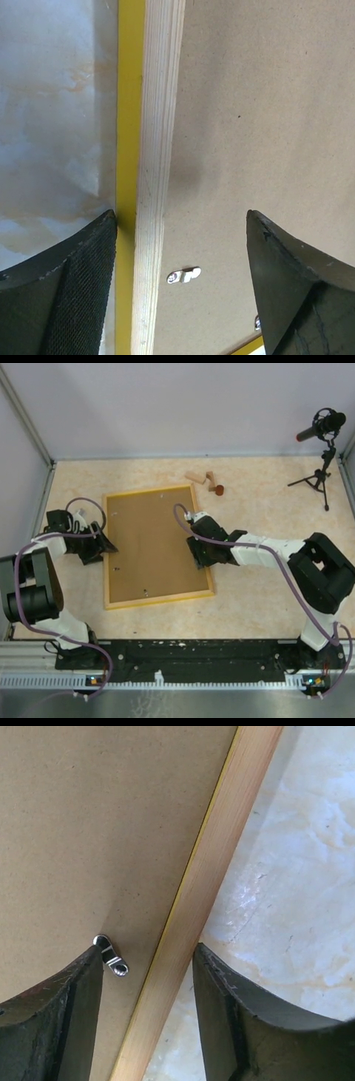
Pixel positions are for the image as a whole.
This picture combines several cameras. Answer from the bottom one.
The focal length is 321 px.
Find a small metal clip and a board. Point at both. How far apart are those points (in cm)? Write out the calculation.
Small metal clip: pixel (112, 957), depth ≈ 15.5 cm
Board: pixel (5, 837), depth ≈ 14.1 cm
Gap across the image ≈ 7.2 cm
Depth gap = 15.5 - 14.1 = 1.4 cm
Straight-line distance = √(gap across the image² + depth gap²) = √(7.2² + 1.4²) = 7.3 cm
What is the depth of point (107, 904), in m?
0.149
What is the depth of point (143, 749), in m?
0.130
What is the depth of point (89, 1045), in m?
0.113
